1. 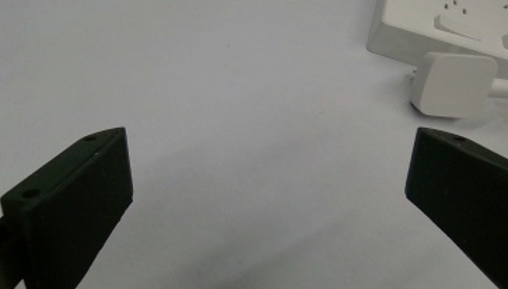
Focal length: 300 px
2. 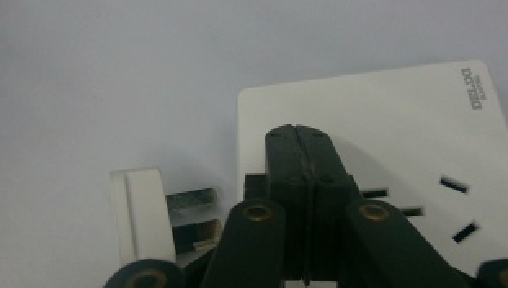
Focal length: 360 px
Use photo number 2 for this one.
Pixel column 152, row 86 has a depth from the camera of 7 inches.
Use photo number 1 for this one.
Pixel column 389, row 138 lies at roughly 7 inches from the camera.
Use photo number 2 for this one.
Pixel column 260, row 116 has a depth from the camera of 5 inches.
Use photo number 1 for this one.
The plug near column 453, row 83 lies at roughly 7 inches from the camera.
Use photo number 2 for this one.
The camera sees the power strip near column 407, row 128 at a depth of 4 inches.
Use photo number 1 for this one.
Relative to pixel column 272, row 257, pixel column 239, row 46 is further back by 3 inches.
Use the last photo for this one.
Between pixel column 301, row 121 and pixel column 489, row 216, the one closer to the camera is pixel column 489, row 216.
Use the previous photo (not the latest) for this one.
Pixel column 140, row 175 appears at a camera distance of 6 inches.
